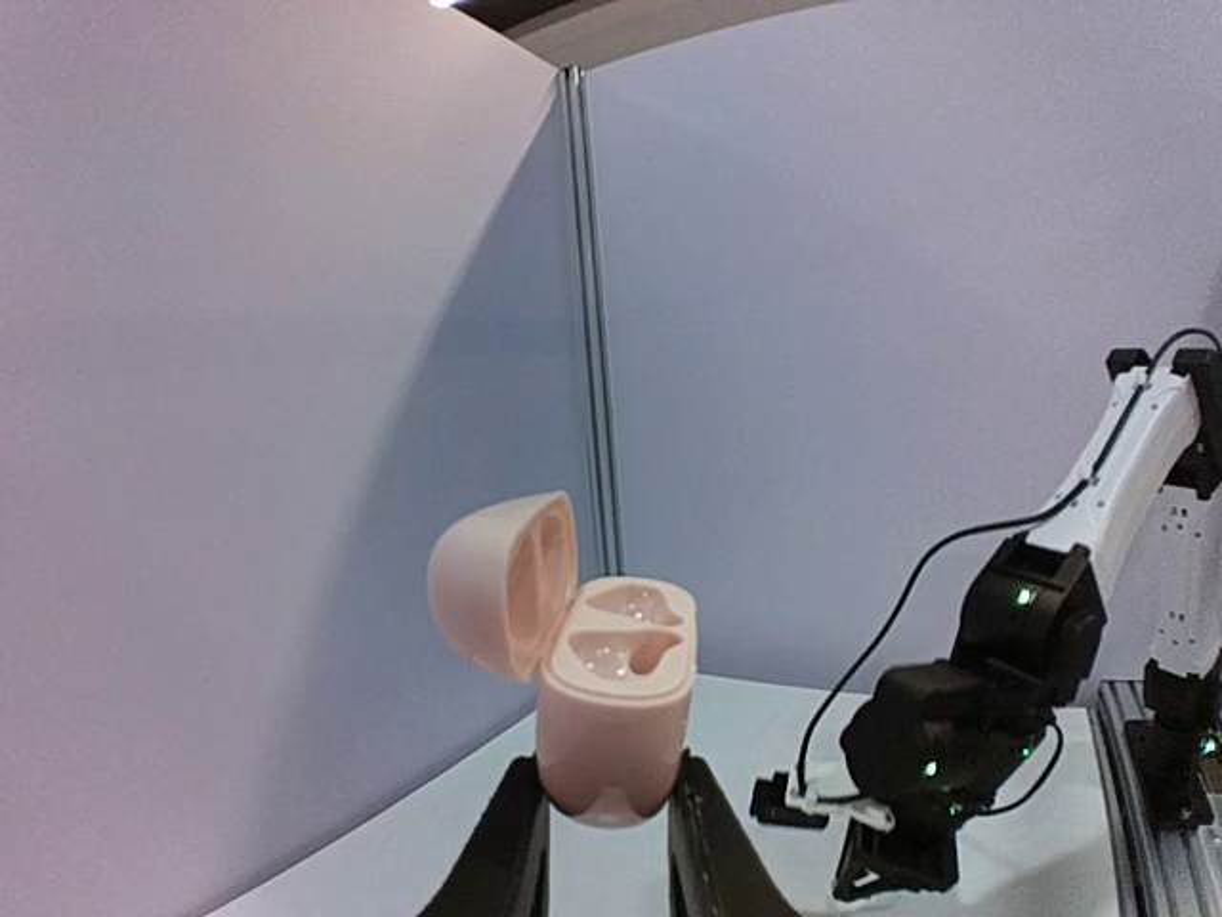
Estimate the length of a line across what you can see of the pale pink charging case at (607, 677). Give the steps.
True size ≈ 4.7 cm
Opposite edges: (496, 505), (673, 778)
Size in pixels = √((673 − 496)² + (778 − 505)²) = 325 px
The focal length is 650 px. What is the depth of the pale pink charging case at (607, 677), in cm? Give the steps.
Distance from the camera = focal length × true size / size in pixels = 650 × 4.7 / 325 = 9.4 cm
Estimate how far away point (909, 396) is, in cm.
75.9
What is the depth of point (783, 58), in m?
0.766
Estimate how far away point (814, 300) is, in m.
0.806
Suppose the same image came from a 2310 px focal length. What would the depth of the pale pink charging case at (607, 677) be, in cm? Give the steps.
Distance from the camera = focal length × true size / size in pixels = 2310 × 4.7 / 325 = 33.4 cm
